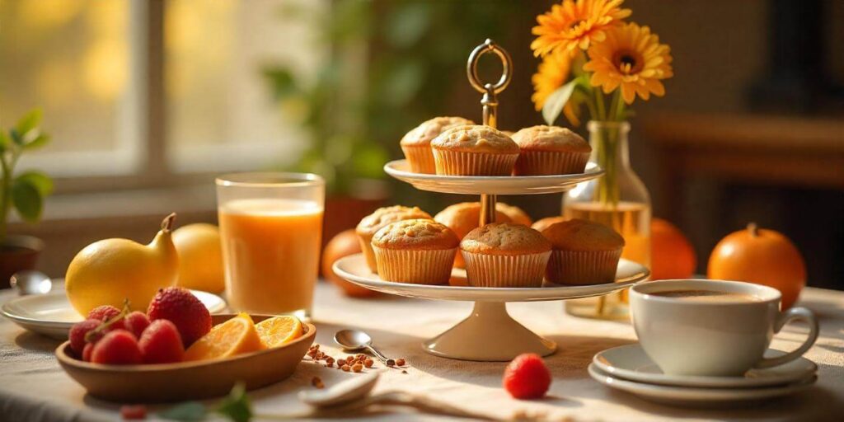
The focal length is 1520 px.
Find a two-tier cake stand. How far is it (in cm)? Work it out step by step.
Pixel: (490, 303)
Edge pixels: (485, 42), (490, 358)
Size in pixels = √((490 − 485)² + (358 − 42)²) = 316 px
True size ≈ 24.6 cm
Distance from the camera = focal length × true size ÷ size in pixels = 1520 × 24.6 ÷ 316 = 118.3 cm
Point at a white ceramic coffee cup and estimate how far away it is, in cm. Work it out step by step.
Pixel: (712, 326)
Edge pixels: (633, 321), (817, 333)
Size in pixels = √((817 − 633)² + (333 − 321)²) = 184 px
True size ≈ 12.6 cm
Distance from the camera = focal length × true size ÷ size in pixels = 1520 × 12.6 ÷ 184 = 104.1 cm
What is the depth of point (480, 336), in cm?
118.6
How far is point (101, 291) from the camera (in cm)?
119.4
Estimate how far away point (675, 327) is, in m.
1.04
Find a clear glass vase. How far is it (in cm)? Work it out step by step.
Pixel: (611, 210)
Edge pixels: (610, 318), (613, 122)
Size in pixels = √((613 − 610)² + (318 − 122)²) = 196 px
True size ≈ 17.5 cm
Distance from the camera = focal length × true size ÷ size in pixels = 1520 × 17.5 ÷ 196 = 135.7 cm
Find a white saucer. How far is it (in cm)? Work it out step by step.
Pixel: (698, 392)
Edge pixels: (590, 374), (808, 387)
Size in pixels = √((808 − 590)² + (387 − 374)²) = 218 px
True size ≈ 14.7 cm
Distance from the camera = focal length × true size ÷ size in pixels = 1520 × 14.7 ÷ 218 = 102.5 cm
